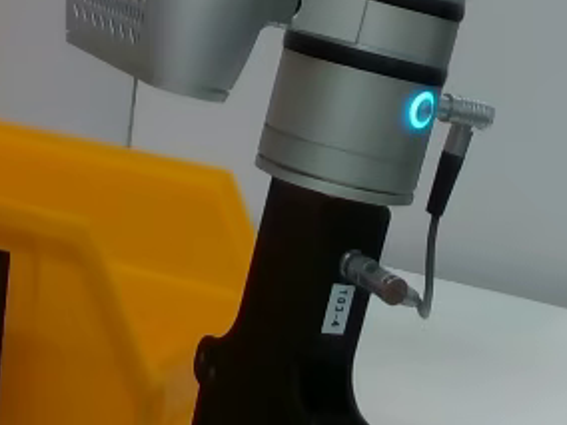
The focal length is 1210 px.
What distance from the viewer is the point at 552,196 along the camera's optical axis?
912 mm

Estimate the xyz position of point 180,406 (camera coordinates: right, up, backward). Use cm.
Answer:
(-4.4, -8.4, -53.3)

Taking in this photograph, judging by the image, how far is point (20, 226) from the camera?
1.639ft

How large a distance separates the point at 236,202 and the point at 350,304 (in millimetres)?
218

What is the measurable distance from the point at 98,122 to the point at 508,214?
321mm

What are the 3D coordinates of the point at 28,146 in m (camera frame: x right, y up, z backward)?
(-0.134, 0.035, -0.643)

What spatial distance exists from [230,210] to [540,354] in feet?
0.87

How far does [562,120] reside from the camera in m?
0.90

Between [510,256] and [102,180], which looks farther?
[510,256]

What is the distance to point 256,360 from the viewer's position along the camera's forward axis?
1.349 feet

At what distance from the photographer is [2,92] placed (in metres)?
0.81

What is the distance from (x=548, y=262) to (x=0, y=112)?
16.45 inches

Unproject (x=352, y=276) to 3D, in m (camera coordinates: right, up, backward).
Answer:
(0.022, -0.021, -0.396)

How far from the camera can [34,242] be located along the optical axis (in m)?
0.50

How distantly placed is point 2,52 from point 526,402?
40.0 centimetres

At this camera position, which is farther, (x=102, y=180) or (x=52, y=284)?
(x=102, y=180)

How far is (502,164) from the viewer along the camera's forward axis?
917mm

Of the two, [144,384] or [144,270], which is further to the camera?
[144,270]

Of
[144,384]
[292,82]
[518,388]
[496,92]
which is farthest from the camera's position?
[496,92]

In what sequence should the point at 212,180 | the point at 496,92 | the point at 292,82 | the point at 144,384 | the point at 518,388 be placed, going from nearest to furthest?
the point at 292,82, the point at 144,384, the point at 212,180, the point at 518,388, the point at 496,92

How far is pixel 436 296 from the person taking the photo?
0.86 metres

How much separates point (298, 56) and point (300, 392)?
111 mm

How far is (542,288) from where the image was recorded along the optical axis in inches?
36.62
